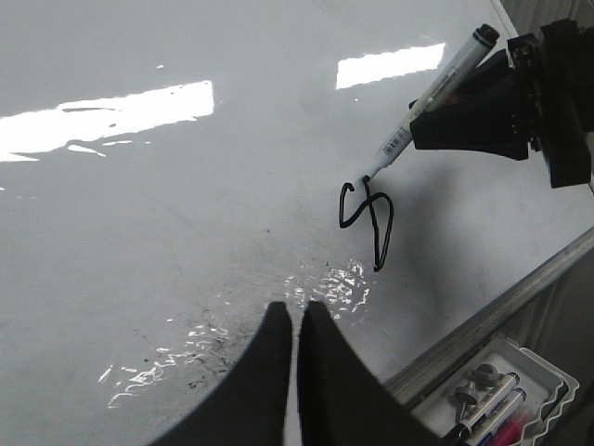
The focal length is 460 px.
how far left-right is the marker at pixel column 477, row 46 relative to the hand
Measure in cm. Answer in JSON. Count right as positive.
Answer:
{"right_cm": 11.2}
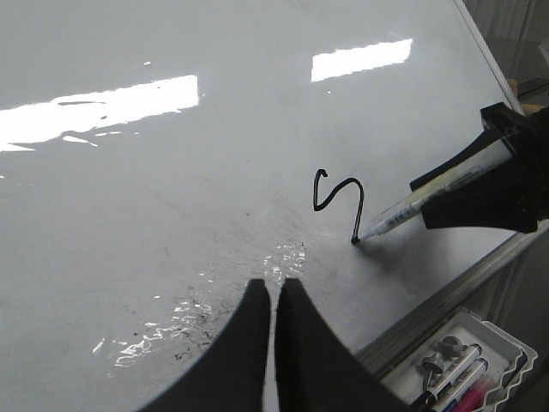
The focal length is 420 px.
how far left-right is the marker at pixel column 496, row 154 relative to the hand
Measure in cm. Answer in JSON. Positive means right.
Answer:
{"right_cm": 15.4}
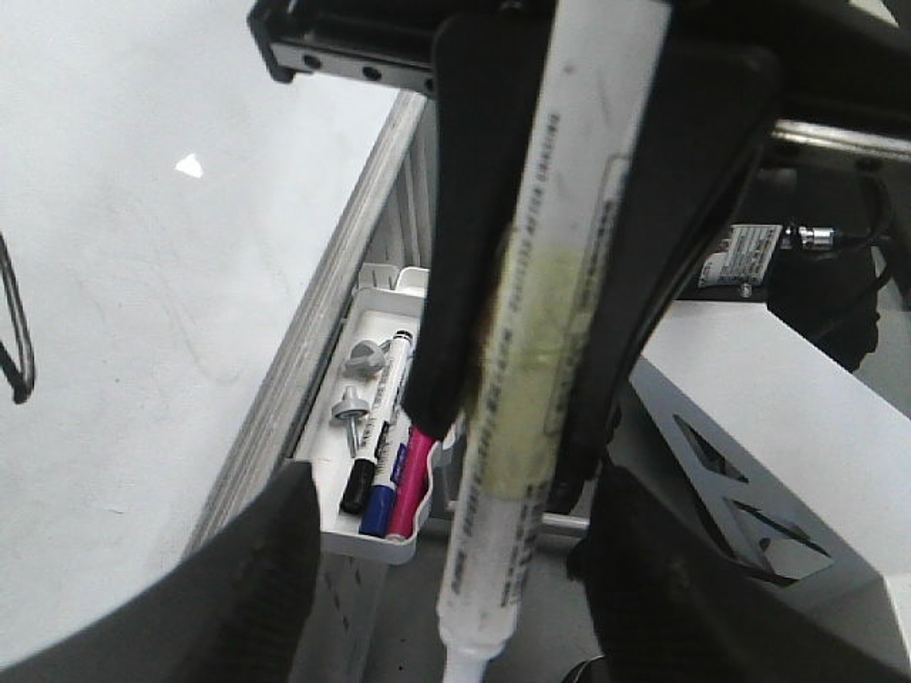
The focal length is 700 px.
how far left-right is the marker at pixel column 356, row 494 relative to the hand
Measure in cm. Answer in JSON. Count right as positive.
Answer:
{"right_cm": -5.9}
